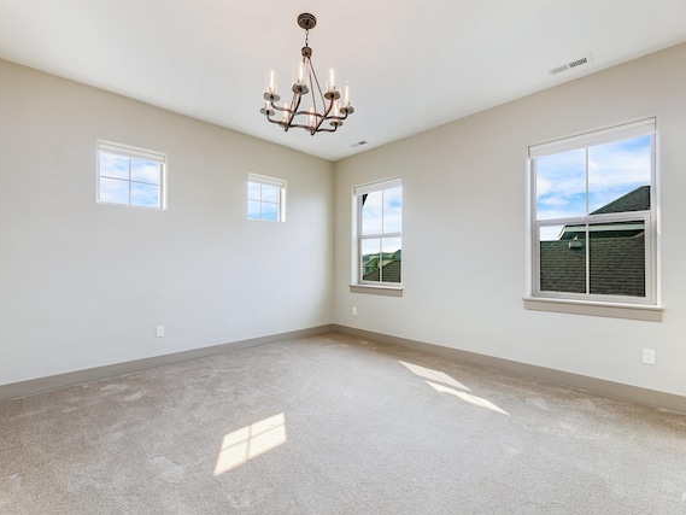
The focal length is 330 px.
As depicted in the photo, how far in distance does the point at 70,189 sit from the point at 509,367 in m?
4.67

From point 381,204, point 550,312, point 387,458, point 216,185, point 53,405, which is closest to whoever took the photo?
point 387,458

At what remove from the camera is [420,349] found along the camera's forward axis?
422 centimetres

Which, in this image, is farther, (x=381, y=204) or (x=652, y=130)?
(x=381, y=204)

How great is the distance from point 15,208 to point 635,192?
210 inches

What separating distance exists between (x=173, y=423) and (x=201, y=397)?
0.46 meters

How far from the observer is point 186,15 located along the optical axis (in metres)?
2.21

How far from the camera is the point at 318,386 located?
3.04 m

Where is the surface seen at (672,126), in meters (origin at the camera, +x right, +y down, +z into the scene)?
(2.59, -1.04, 2.59)

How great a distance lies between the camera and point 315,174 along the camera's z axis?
17.1ft

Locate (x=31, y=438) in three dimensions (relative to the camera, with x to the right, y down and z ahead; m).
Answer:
(-2.04, 1.18, 2.10)

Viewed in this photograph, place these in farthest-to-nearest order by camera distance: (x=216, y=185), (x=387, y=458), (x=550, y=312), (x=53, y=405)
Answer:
(x=216, y=185)
(x=550, y=312)
(x=53, y=405)
(x=387, y=458)

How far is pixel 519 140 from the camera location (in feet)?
11.2

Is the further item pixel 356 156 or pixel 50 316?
pixel 356 156

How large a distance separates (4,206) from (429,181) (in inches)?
168

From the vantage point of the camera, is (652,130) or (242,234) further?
(242,234)

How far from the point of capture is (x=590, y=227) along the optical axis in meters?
3.07

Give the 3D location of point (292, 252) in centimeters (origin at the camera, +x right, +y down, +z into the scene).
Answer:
(-76, -7, 487)

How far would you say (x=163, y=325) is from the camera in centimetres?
359

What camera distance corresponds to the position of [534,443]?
2098mm

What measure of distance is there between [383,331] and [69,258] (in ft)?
12.2

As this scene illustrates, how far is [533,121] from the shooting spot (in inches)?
130

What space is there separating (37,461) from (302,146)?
419 centimetres
